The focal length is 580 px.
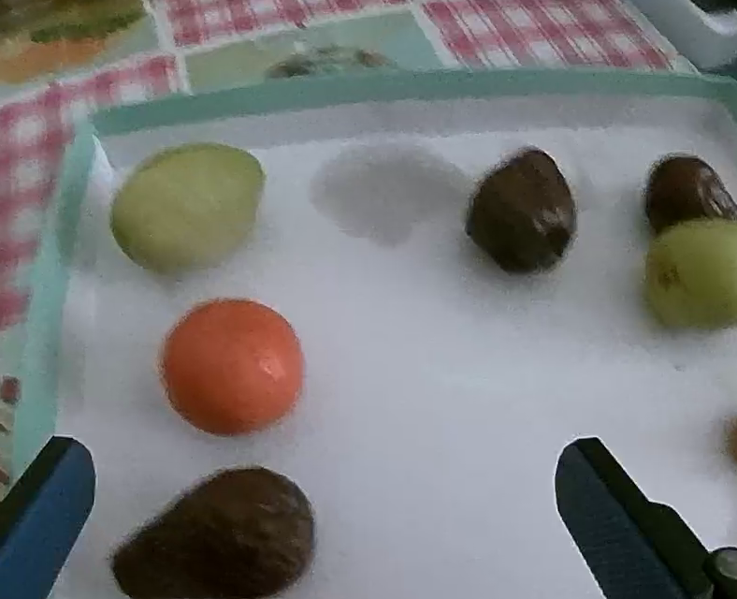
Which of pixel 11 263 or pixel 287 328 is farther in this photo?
pixel 11 263

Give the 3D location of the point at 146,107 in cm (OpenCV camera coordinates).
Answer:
(-8.3, -7.3, 19.6)

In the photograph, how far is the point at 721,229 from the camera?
16.7 centimetres

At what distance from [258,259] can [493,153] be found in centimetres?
10.5

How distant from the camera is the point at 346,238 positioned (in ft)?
0.663

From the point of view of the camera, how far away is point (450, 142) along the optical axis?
227 mm

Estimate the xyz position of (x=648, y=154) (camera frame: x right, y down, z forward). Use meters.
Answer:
(0.127, -0.064, 0.232)

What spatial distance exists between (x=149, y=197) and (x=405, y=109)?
10.8 centimetres

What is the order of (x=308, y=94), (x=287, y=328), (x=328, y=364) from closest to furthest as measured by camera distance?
1. (x=287, y=328)
2. (x=328, y=364)
3. (x=308, y=94)

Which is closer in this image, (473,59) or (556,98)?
(556,98)

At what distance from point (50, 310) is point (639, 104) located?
25.2 cm

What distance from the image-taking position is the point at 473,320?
18.8cm

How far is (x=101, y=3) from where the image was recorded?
0.277m

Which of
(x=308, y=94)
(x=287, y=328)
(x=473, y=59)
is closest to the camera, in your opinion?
(x=287, y=328)

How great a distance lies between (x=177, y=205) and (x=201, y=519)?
0.093m

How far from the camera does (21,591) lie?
67 millimetres

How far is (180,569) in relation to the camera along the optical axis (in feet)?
0.408

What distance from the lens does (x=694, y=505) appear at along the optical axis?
15.8cm

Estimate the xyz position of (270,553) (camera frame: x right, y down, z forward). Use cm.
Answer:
(-2.2, 5.9, 12.3)

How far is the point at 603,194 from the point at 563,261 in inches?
1.64

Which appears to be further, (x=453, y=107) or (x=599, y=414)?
(x=453, y=107)

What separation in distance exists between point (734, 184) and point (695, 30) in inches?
4.36

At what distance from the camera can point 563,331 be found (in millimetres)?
187
